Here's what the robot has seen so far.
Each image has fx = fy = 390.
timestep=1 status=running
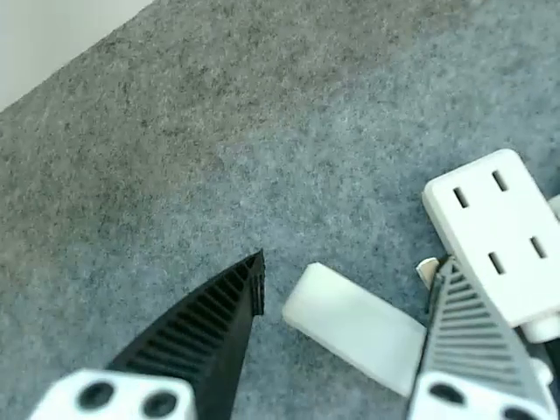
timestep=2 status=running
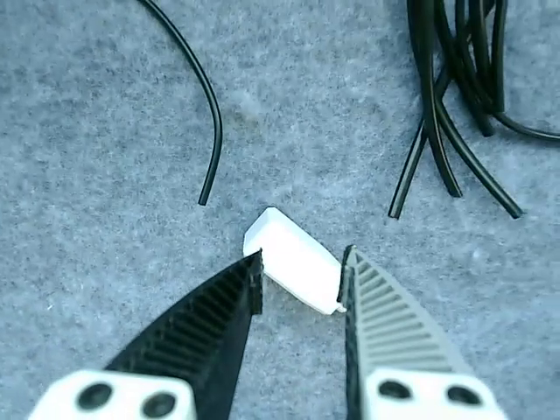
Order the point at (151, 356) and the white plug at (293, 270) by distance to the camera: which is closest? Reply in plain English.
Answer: That's the point at (151, 356).
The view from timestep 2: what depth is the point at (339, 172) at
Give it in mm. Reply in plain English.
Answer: Roughly 180 millimetres from the viewpoint.
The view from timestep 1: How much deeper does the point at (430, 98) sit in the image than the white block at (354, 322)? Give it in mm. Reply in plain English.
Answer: Approximately 35 millimetres.
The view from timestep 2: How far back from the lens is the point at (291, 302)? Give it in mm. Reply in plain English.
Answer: 198 millimetres, roughly.
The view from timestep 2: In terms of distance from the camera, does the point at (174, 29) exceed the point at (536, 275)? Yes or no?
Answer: no
